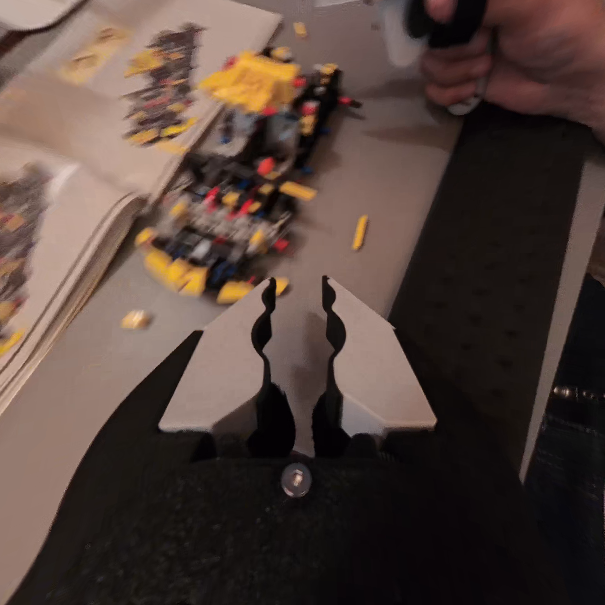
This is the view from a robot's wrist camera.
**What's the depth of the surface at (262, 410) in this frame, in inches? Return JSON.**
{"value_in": 2.8}

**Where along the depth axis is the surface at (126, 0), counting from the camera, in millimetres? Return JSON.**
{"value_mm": 278}

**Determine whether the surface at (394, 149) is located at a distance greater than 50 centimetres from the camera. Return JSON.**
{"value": false}

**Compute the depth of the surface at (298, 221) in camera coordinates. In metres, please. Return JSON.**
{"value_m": 0.218}

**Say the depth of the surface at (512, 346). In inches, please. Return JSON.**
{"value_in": 6.7}

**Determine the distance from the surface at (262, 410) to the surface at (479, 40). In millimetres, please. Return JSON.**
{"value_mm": 278}

